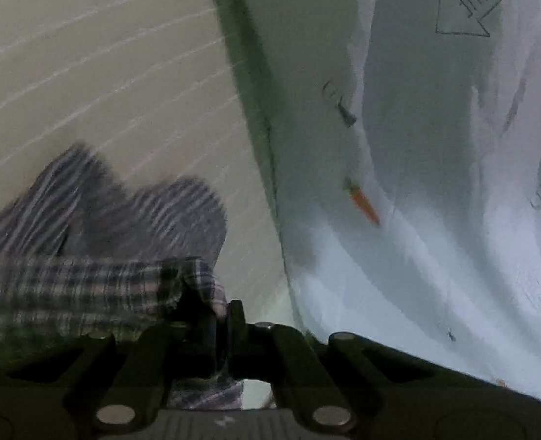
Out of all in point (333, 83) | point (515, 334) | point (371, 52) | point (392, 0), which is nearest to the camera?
point (392, 0)

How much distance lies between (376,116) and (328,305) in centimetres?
43.4

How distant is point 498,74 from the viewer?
10.39 inches

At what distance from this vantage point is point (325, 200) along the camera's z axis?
0.551 m

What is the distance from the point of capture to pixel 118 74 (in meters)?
0.304

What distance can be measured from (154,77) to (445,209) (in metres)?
0.356

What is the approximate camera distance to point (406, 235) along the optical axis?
463 millimetres

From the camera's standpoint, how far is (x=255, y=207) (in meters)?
0.555

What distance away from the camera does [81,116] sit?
282 mm

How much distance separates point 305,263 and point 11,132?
1.770 feet

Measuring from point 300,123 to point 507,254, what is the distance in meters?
0.323

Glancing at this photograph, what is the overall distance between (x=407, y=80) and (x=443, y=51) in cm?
5.1

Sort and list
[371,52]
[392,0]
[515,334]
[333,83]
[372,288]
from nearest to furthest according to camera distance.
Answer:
[392,0]
[371,52]
[333,83]
[515,334]
[372,288]

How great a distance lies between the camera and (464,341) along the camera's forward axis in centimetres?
54.3

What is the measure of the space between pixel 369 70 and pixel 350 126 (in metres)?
0.079

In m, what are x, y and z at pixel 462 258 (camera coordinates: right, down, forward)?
(0.254, 0.049, 0.428)

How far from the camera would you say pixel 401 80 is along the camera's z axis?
32.6 cm

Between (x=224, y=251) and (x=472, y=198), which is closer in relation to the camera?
(x=472, y=198)

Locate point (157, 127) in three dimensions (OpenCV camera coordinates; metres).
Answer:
(-0.118, -0.099, 0.361)

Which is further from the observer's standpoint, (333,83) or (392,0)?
(333,83)

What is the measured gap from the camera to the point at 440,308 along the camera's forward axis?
52.3 centimetres

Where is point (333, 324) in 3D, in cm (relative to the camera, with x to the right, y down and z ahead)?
(13.5, 21.6, 72.7)

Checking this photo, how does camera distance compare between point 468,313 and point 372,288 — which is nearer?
point 468,313
